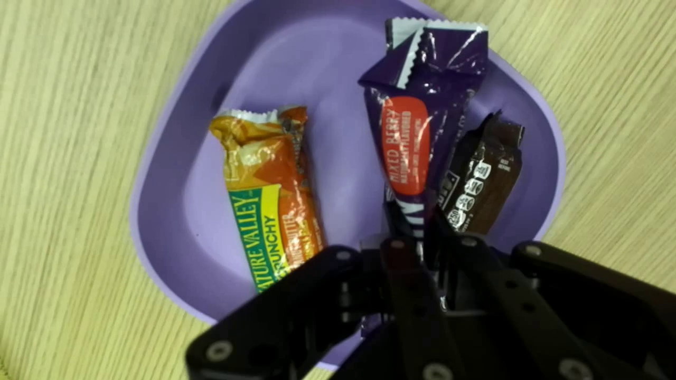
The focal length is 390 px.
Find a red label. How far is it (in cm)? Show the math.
Position in the image: (404, 117)
Edge pixels: (404, 96), (407, 194)
Size in pixels = sqrt((407 - 404)^2 + (194 - 96)^2) = 98 px
Real size: about 3.6 cm
Distance = focal length * real size / size in pixels = 390 * 3.6 / 98 = 14.3 cm
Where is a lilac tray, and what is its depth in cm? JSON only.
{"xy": [285, 53], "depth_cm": 18.1}
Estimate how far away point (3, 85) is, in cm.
18.0
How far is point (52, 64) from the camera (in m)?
0.178
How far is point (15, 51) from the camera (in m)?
0.175
